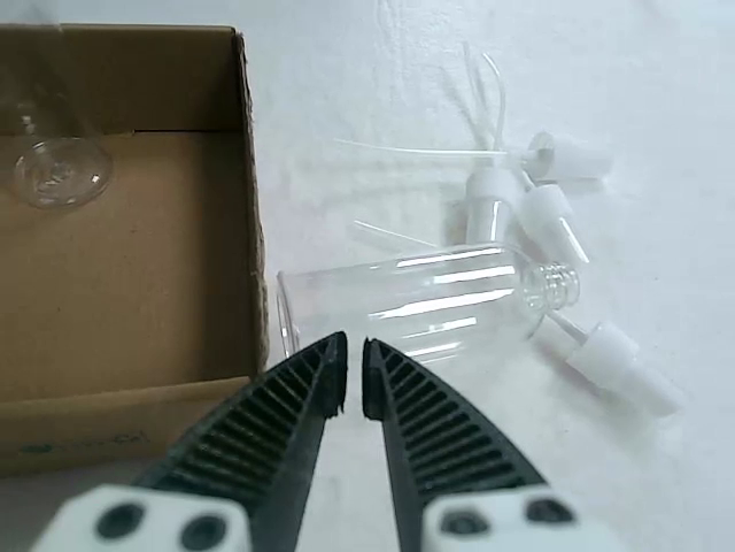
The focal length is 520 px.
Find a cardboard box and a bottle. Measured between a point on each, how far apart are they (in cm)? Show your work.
Cardboard box: pixel (133, 290), depth ≈ 20.1 cm
Bottle: pixel (450, 304), depth ≈ 21.9 cm
Offset across the image ≈ 12.5 cm
Depth offset = 21.9 − 20.1 = 1.8 cm
Total distance = √(offset across the image² + depth offset²) = √(12.5² + 1.8²) = 12.6 cm
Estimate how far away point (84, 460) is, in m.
0.16
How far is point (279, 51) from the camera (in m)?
0.29
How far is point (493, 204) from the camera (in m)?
0.24
